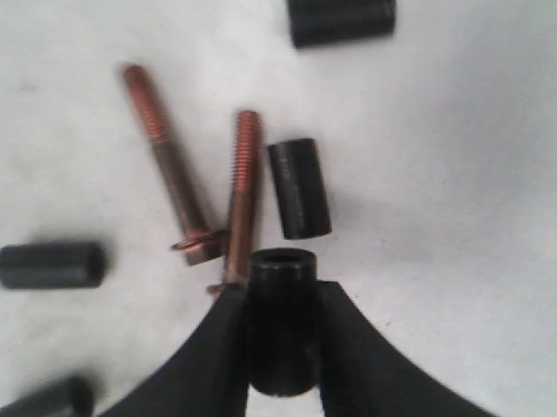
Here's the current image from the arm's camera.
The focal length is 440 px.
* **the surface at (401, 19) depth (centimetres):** 14.4
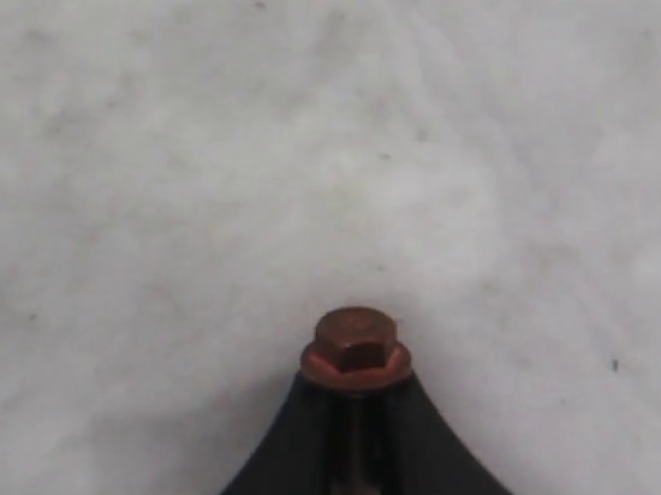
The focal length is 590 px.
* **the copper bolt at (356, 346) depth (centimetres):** 9.9
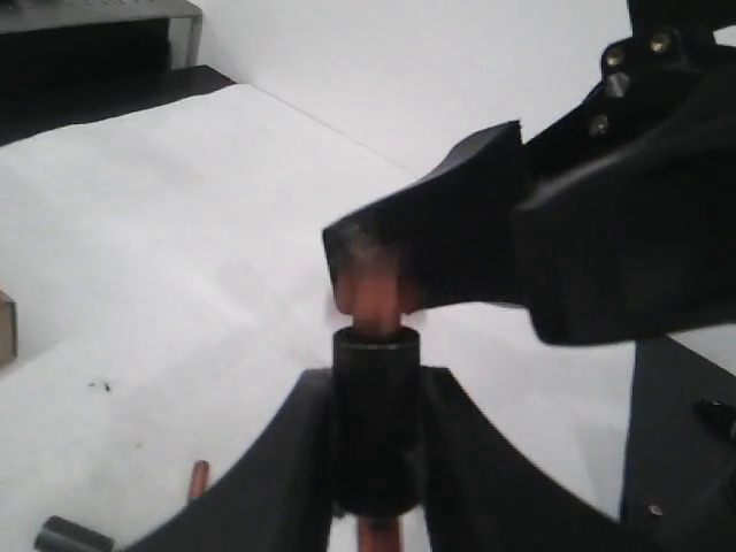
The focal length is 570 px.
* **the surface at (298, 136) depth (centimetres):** 71.4
